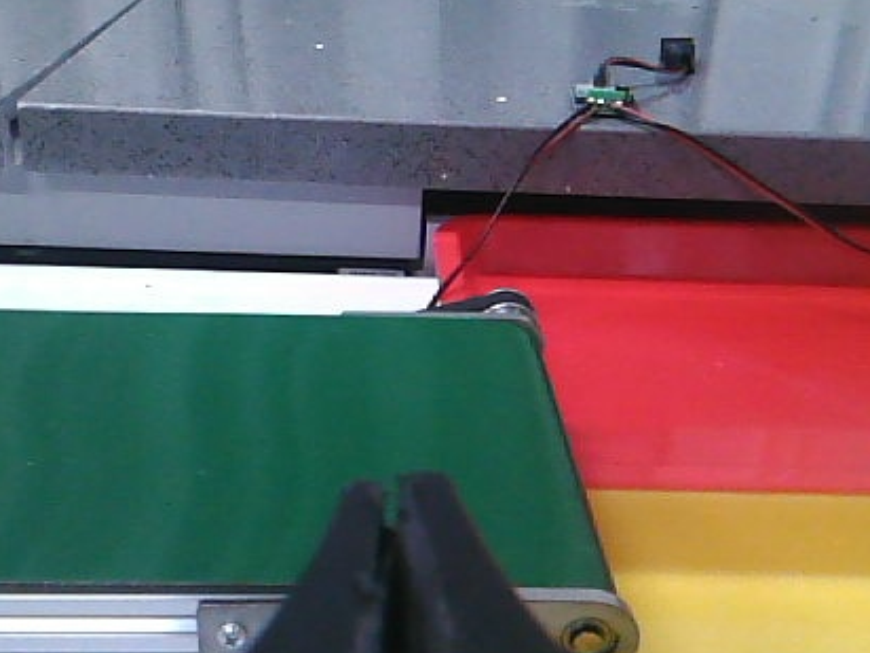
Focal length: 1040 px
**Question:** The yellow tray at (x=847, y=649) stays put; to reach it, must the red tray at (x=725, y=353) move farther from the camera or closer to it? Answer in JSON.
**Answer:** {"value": "closer"}

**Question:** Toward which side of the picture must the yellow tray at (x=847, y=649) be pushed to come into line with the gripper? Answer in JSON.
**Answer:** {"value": "left"}

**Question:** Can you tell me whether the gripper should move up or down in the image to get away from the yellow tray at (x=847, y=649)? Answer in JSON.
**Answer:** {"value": "up"}

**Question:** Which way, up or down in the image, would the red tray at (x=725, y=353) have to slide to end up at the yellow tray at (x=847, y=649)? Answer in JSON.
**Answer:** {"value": "down"}

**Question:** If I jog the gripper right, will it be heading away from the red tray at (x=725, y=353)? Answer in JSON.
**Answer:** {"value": false}

